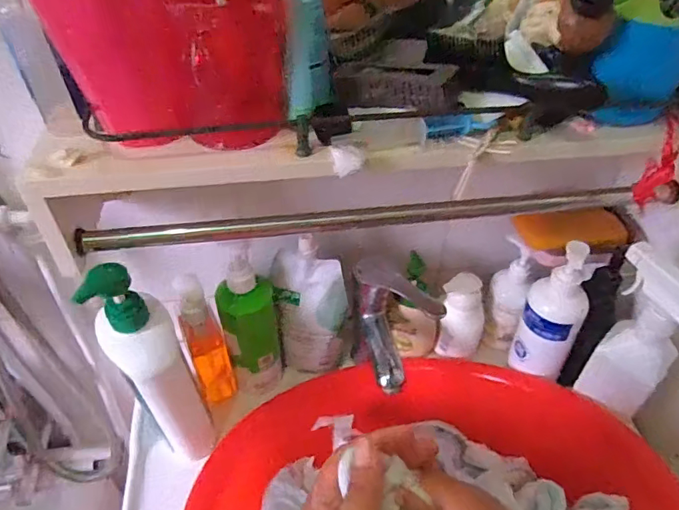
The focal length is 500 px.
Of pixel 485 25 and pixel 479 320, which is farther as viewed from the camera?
pixel 479 320

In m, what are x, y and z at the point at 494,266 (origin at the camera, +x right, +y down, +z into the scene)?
(0.197, 0.014, 0.628)

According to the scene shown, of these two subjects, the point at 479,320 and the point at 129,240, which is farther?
the point at 479,320

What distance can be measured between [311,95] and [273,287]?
249 mm

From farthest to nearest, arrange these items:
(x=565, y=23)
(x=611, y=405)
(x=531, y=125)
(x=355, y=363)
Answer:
(x=355, y=363) > (x=611, y=405) > (x=531, y=125) > (x=565, y=23)

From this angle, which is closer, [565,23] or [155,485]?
[565,23]

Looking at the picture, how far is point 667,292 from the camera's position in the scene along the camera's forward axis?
0.454 meters

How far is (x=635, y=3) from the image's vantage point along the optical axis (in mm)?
368

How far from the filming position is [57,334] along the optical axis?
0.591m

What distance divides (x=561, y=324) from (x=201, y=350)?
1.359 ft

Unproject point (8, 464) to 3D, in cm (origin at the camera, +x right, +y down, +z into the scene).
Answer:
(-41.7, 26.3, 62.4)

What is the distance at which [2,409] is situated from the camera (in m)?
0.618

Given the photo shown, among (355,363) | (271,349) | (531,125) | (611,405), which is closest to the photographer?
(531,125)

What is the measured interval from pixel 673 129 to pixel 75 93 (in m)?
0.489

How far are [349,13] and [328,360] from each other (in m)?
0.567

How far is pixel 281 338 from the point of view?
610mm

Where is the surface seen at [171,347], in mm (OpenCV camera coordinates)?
(-162, 89, 476)

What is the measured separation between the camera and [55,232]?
15.00 inches

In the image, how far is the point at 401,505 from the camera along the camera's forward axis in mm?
296

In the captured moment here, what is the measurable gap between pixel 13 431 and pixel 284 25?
0.610m

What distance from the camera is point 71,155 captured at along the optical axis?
369mm

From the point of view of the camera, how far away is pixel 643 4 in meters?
0.366
